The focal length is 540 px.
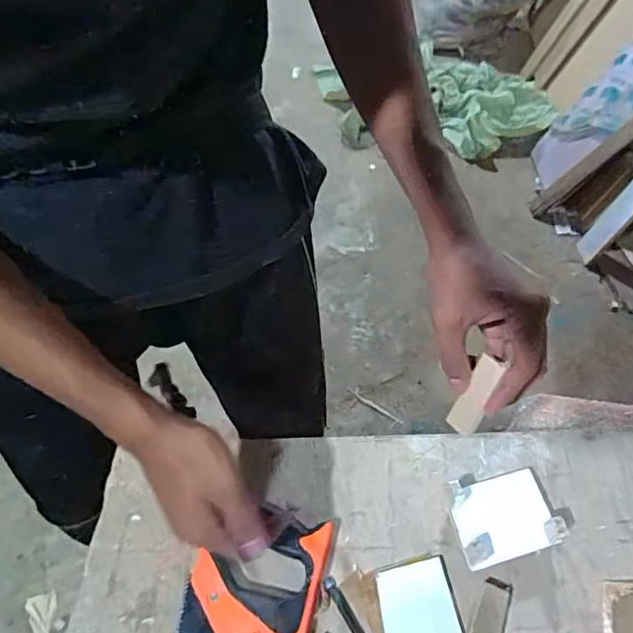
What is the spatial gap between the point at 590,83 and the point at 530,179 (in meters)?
0.332

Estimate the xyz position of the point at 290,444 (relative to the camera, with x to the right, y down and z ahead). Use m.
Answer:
(-0.022, 0.135, 0.557)

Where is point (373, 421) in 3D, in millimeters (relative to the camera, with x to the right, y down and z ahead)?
(159, 275, 1358)

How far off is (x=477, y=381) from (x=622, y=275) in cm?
139.5

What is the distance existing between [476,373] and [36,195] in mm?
329

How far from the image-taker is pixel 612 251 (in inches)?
61.67

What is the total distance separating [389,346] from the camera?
1488 mm

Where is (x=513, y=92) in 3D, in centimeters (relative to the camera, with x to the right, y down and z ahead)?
(72.5, -79.8, 192.0)

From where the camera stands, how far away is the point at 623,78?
1555 millimetres

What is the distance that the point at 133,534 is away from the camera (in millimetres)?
525

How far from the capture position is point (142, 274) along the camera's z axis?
0.452m

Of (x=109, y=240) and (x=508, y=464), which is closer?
(x=109, y=240)

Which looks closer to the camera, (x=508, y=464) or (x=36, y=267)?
(x=36, y=267)

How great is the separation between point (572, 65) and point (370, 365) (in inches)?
50.19

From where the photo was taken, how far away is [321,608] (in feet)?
1.500

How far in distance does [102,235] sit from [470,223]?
27.1 centimetres

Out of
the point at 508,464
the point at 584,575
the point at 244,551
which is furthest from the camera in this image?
the point at 508,464

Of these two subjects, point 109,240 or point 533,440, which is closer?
point 109,240

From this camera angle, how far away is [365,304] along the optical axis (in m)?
1.561

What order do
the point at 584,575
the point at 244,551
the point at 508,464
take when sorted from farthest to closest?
the point at 508,464 > the point at 584,575 > the point at 244,551

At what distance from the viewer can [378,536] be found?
1.616 feet

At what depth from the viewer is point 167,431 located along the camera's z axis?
0.393 metres

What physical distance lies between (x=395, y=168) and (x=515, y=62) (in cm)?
256.2
